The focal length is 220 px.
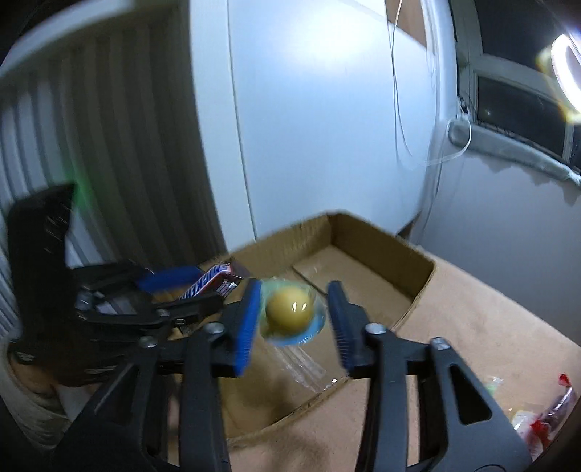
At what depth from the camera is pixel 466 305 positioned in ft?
0.692

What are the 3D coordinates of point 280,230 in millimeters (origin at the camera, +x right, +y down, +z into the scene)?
(-13, 0, 266)

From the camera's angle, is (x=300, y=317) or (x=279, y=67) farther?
(x=279, y=67)

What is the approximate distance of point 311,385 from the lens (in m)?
0.164

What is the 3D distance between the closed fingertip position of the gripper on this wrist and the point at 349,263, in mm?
186

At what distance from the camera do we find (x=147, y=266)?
313 millimetres

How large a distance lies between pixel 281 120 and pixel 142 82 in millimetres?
196

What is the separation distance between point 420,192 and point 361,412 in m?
0.642

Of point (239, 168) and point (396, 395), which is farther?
point (239, 168)

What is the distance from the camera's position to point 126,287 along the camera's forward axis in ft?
0.453

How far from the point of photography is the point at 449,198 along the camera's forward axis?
574 millimetres

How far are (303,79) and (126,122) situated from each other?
22.8 cm

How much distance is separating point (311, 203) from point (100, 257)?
0.336m

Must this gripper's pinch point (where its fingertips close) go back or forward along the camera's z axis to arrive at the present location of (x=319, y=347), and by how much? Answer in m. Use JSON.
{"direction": "forward", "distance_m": 0.069}

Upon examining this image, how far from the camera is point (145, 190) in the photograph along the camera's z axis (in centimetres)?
26.3

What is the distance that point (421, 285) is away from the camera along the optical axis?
0.219 meters

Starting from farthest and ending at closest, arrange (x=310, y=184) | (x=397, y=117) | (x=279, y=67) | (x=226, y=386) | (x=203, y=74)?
(x=397, y=117) > (x=310, y=184) > (x=279, y=67) > (x=226, y=386) > (x=203, y=74)

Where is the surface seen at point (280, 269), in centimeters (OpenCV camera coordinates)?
(-1.4, 5.0, 28.4)

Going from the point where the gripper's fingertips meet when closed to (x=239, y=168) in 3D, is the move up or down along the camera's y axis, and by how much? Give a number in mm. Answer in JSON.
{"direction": "up", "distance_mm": 96}

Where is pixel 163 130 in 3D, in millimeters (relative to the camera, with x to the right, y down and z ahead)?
(-169, -132, 242)

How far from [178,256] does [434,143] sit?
0.715 metres

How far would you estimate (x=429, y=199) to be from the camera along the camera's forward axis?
2.065ft

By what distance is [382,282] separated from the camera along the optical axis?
0.861 feet

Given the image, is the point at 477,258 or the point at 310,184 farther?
the point at 477,258

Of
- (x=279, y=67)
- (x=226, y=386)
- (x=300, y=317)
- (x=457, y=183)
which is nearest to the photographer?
(x=300, y=317)

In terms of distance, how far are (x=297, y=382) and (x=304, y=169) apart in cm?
23.6

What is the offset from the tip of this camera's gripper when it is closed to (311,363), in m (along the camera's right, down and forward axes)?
(0.018, 0.089, 0.054)
